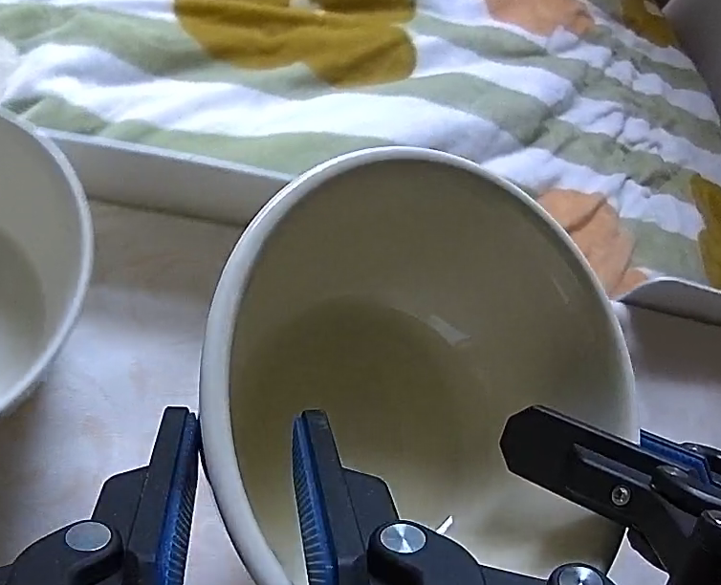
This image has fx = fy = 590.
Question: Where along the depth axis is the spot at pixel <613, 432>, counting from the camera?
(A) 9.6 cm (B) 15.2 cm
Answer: B

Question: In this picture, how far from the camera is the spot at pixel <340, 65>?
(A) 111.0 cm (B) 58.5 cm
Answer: B

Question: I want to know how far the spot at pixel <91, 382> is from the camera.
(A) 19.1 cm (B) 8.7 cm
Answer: A

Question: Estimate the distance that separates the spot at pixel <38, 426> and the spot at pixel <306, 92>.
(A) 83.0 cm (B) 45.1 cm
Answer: B

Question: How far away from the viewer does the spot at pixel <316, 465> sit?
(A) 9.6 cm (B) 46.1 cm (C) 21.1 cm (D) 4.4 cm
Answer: A

